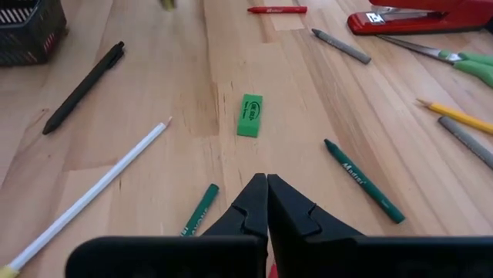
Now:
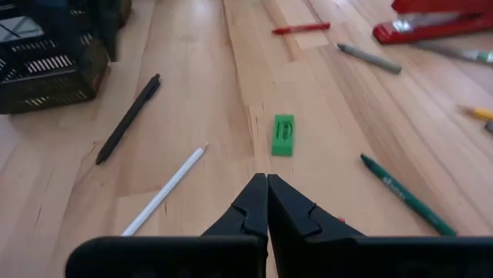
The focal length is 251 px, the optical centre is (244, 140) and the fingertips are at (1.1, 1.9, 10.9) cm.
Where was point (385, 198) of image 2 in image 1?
[344, 182]
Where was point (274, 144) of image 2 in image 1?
[240, 123]
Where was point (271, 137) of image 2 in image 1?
[238, 116]
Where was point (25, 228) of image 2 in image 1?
out of view
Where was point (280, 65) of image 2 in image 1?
[253, 45]
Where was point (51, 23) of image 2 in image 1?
out of view
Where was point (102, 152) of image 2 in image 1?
[50, 122]
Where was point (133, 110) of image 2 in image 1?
[90, 79]
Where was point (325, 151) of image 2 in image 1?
[290, 134]
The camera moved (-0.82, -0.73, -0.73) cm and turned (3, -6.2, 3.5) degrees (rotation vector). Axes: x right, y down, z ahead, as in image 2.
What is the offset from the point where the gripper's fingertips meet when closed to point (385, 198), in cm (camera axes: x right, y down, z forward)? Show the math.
Same point in image 1: (344, 182)
Lens distortion: small
With the camera's turn undone = (344, 182) rotated by (-3, 6.2, -3.5) degrees = (381, 191)
Parallax in y = 191 - 198 = -7 px, too small to triangulate
Depth ~ 20.6 cm
Right of the camera = (x - centre x) * depth / focal length = (385 - 244) * 20.6 / 251 = 11.6 cm
Down from the camera = (y - centre y) * depth / focal length = (198 - 140) * 20.6 / 251 = 4.8 cm
Offset = (right, down, depth) - fingertips = (11.6, 4.8, 20.6) - (1.1, 1.9, 10.9) = (10.5, 2.9, 9.7) cm
Would closing now pinch that exact spot? no
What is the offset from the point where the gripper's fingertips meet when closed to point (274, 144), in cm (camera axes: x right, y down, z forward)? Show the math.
Same point in image 1: (240, 123)
Lens distortion: small
With the camera's turn undone = (240, 123) rotated by (-3, 6.2, -3.5) degrees = (267, 136)
Parallax in y = 136 - 144 = -8 px, too small to triangulate
Depth ~ 24.4 cm
Right of the camera = (x - centre x) * depth / focal length = (274 - 244) * 24.4 / 251 = 2.9 cm
Down from the camera = (y - centre y) * depth / focal length = (144 - 140) * 24.4 / 251 = 0.4 cm
Offset = (right, down, depth) - fingertips = (2.9, 0.4, 24.4) - (1.1, 1.9, 10.9) = (1.8, -1.5, 13.5) cm
Would closing now pinch that exact spot? no
